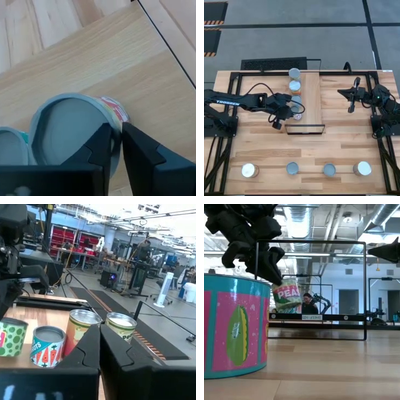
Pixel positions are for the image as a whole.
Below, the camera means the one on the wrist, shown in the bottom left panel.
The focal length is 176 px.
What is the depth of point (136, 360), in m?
0.063
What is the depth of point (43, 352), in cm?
33.3
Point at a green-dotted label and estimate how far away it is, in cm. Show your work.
Location: (7, 340)
Edges: (2, 356), (11, 318)
Size in the image = sqrt((11 - 2)^2 + (356 - 318)^2) = 39 px
Real size: about 6.9 cm
Depth = focal length * real size / size in the image = 176 * 6.9 / 39 = 31.1 cm
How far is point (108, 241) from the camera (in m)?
5.277
